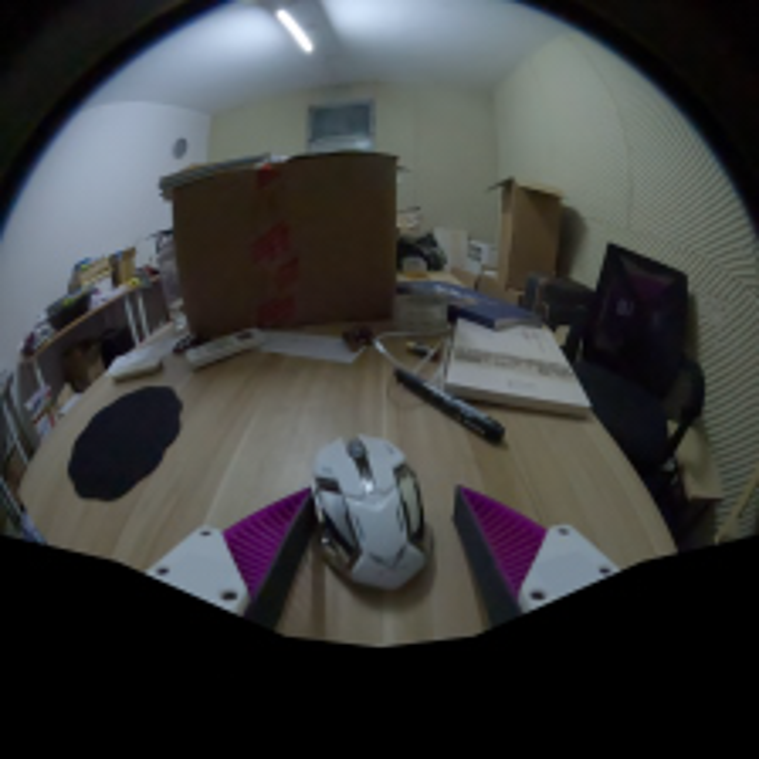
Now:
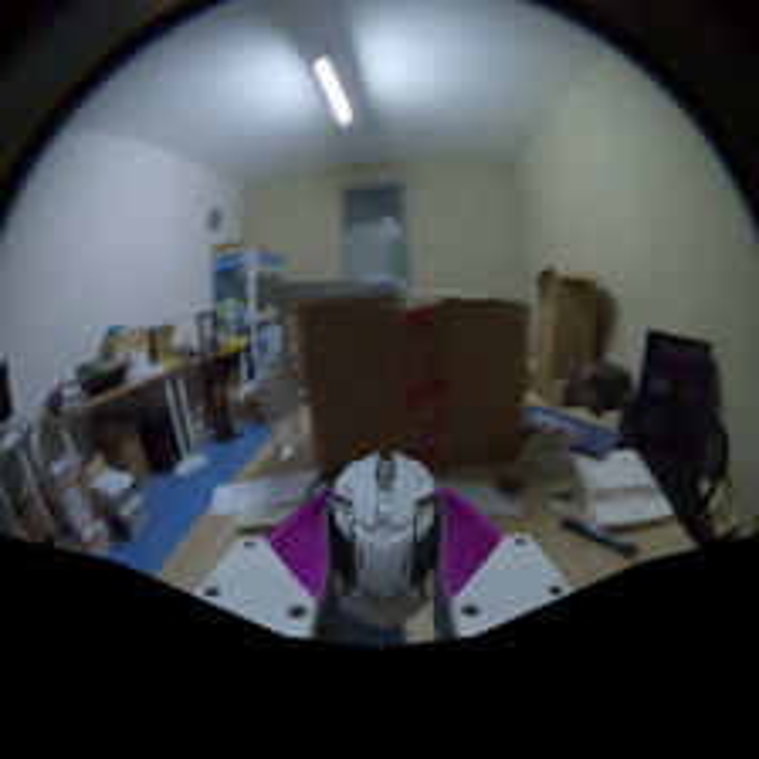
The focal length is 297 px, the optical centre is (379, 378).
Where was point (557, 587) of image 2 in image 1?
on the gripper
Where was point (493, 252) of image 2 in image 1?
[463, 167]
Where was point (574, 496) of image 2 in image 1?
[430, 353]
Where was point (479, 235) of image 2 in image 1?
[449, 151]
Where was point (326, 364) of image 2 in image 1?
[190, 227]
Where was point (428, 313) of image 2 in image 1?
[276, 169]
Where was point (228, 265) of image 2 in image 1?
hidden
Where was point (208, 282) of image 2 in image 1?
[172, 206]
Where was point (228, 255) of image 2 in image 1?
hidden
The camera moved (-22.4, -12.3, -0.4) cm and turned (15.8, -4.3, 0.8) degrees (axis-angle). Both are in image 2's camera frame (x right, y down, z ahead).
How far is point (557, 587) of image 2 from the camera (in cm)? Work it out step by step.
In image 1: it moves with the camera, so can't triangulate
Depth by eye ≈ 6.0 cm
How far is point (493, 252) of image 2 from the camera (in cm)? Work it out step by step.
In image 1: (463, 167)
Lens distortion: too large to triangulate
Depth by eye ≈ 335.9 cm
